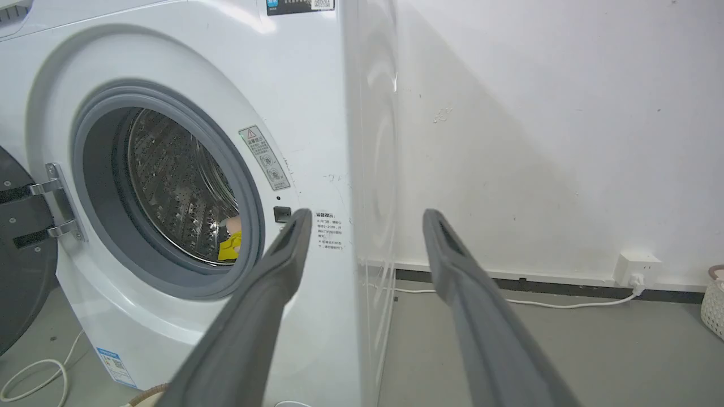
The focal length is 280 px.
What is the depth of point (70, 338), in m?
0.789
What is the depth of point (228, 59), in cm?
28.2
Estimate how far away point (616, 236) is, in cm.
75.4
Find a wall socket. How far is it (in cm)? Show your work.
Position in the image: (637, 262)
Opposite edges: (615, 267), (661, 271)
Apparent size = sqrt((661 - 615)^2 + (271 - 267)^2) = 46 px
True size ≈ 12.0 cm
Depth = focal length * true size / apparent size = 280 * 12.0 / 46 = 73.0 cm
